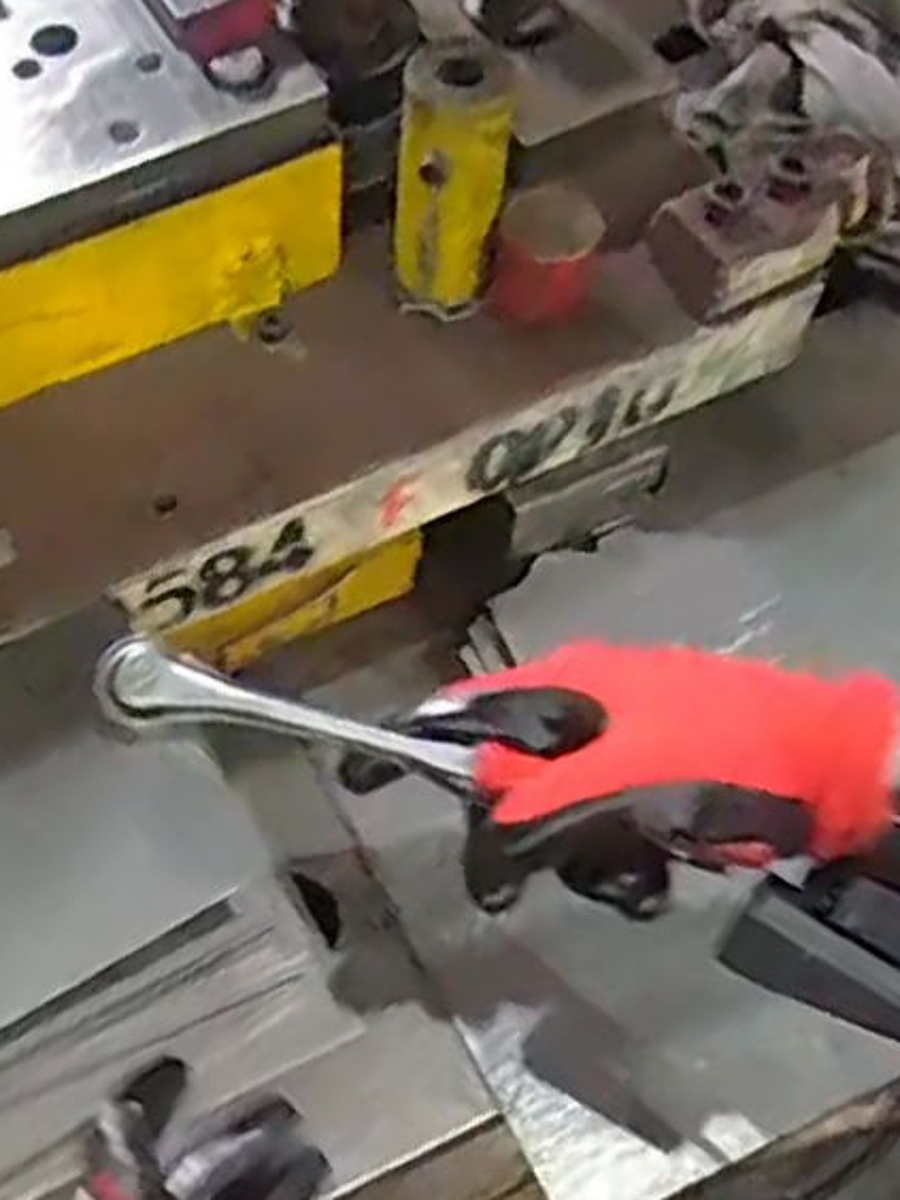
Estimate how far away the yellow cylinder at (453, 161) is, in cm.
52.3
